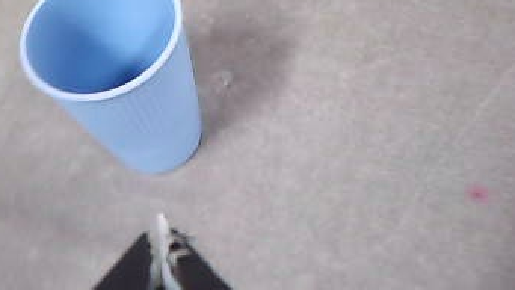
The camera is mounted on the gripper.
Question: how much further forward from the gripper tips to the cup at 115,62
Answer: 25.7 cm

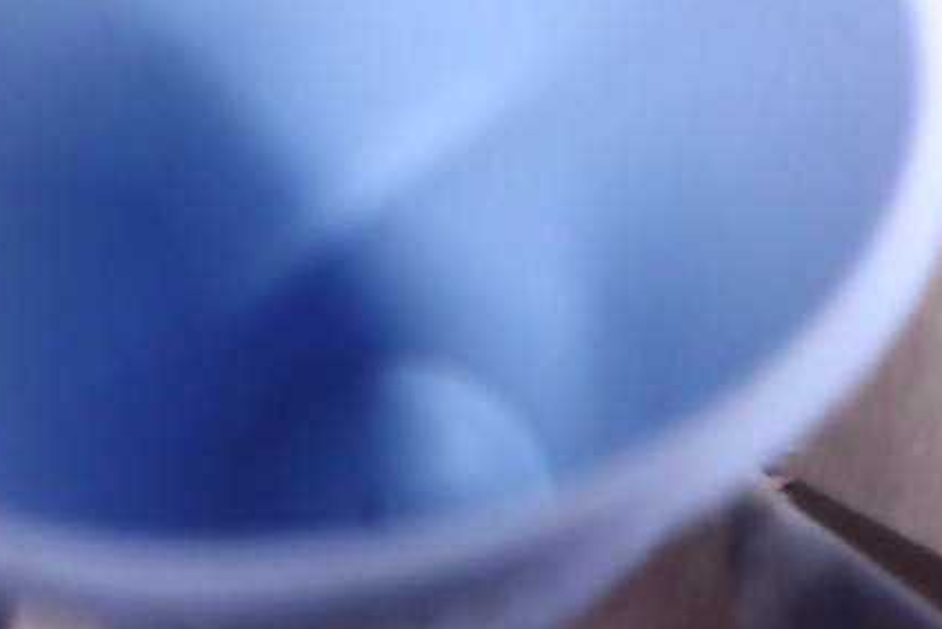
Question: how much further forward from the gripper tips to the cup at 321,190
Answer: 1.2 cm

